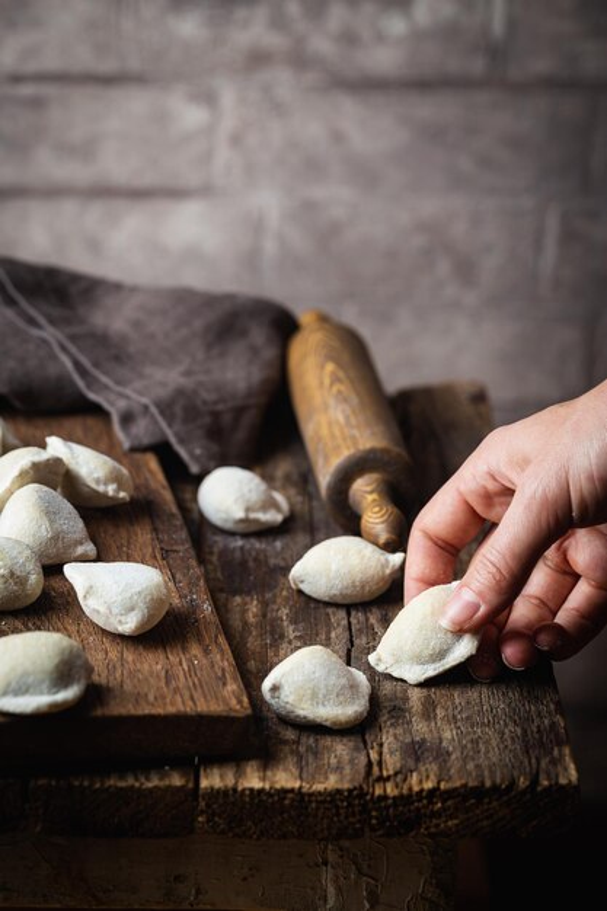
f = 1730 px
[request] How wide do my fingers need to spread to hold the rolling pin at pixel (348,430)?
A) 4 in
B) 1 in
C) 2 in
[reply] C) 2 in
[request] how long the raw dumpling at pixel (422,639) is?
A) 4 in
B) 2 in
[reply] B) 2 in
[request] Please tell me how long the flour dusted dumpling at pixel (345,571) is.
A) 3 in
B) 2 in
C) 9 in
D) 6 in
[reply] B) 2 in
